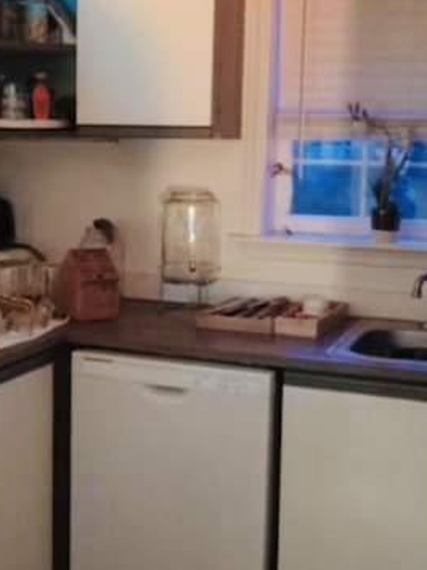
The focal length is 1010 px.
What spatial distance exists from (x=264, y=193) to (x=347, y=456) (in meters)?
0.97

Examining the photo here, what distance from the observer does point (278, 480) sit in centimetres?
269

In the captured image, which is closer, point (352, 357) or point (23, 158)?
point (352, 357)

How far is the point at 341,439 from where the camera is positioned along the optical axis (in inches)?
102

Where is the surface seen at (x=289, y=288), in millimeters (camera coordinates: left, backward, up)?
(-237, -3198, -10)

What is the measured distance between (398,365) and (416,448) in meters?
0.21

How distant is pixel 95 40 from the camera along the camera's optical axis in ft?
9.63

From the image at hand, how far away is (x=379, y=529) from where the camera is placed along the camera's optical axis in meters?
2.61

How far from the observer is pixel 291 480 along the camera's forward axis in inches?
105

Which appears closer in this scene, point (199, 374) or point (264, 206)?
point (199, 374)

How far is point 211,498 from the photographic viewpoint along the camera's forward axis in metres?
2.72

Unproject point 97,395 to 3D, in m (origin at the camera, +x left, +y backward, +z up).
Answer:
(0.33, -2.80, -0.31)

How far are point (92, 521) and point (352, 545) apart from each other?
2.42ft

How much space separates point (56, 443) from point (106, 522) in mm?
264

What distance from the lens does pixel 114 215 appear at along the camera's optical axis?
3342mm

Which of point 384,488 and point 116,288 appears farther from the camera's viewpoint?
point 116,288

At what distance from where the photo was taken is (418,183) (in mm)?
3115

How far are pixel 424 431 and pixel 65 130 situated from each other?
4.56 ft

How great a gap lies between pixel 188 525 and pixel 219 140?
3.86 ft

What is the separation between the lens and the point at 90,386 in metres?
2.81

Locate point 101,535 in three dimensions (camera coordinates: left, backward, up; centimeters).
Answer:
(32, -286, -71)
